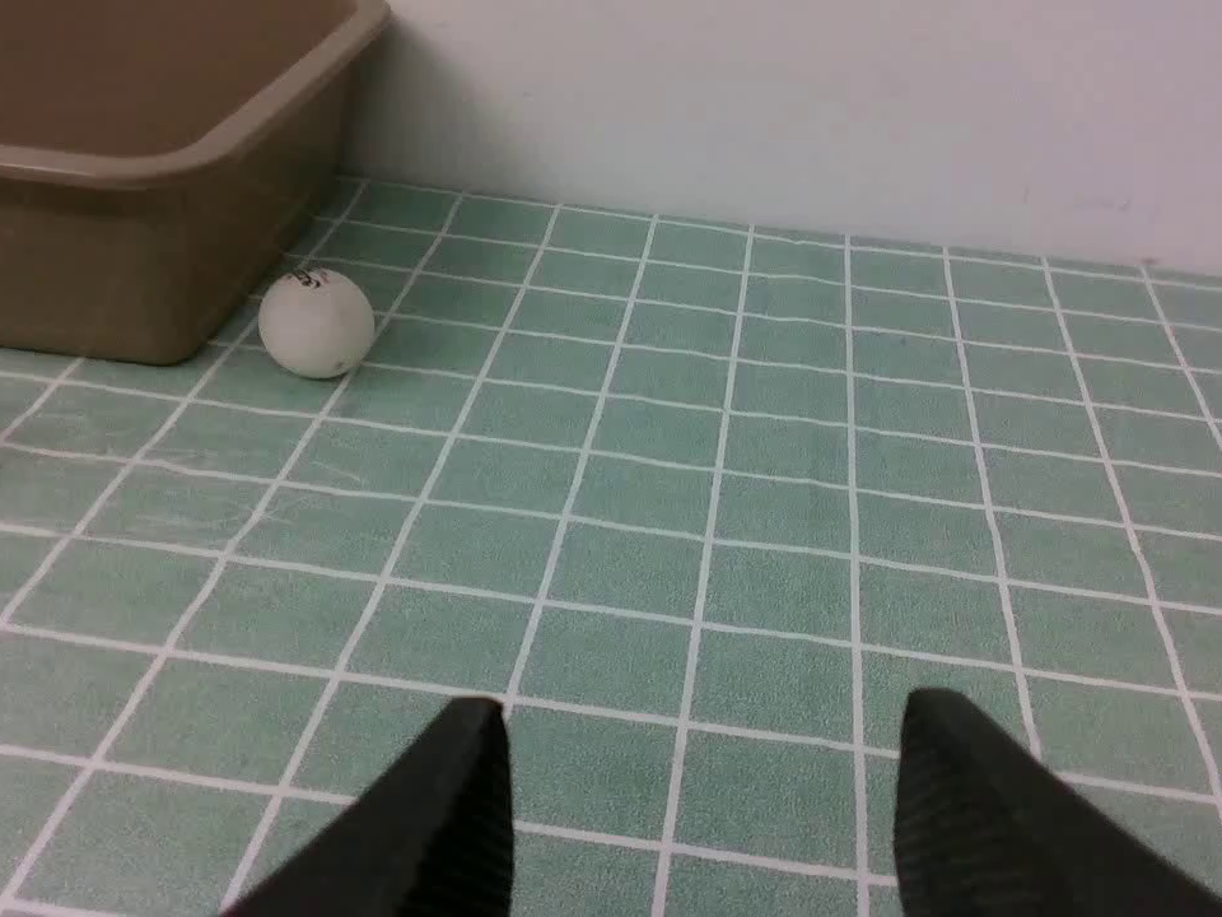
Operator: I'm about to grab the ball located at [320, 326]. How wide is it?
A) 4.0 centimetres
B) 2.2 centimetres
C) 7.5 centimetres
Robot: A)
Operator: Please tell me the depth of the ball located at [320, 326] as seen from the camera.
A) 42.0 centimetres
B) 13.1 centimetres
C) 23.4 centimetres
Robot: A)
